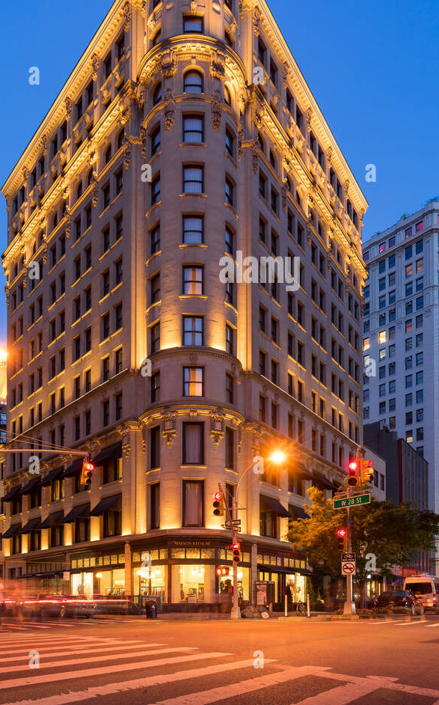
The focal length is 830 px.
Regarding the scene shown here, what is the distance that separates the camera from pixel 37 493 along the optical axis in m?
72.7

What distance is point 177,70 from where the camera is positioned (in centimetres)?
5252

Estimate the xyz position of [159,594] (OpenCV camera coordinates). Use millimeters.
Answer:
(-3231, 13143, 46420)

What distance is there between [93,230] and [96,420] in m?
14.5

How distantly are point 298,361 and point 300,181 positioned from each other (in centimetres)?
1534

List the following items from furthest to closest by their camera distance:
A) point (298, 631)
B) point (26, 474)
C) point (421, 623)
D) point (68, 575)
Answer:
point (26, 474) > point (68, 575) > point (421, 623) > point (298, 631)

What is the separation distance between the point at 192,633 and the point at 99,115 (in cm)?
4919

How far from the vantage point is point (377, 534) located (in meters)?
50.7

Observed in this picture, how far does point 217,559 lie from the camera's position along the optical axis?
4715 centimetres

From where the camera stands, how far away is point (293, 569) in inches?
2340

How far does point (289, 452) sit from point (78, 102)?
34490mm

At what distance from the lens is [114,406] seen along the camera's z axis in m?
56.1

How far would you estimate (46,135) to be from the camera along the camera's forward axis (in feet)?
255

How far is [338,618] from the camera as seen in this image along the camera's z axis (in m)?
39.5

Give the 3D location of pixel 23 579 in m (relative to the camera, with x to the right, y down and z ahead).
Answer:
(-15.95, 18.47, 70.05)

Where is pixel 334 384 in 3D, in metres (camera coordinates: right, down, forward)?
(10.64, 2.92, 76.80)

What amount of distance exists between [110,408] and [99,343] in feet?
17.5

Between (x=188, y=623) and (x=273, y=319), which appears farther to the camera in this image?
(x=273, y=319)

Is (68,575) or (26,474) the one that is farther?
(26,474)

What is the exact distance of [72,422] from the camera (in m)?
64.2

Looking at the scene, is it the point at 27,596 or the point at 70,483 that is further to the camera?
the point at 70,483

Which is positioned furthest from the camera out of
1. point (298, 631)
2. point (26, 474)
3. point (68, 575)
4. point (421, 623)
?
point (26, 474)

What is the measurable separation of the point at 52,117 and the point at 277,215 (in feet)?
84.0
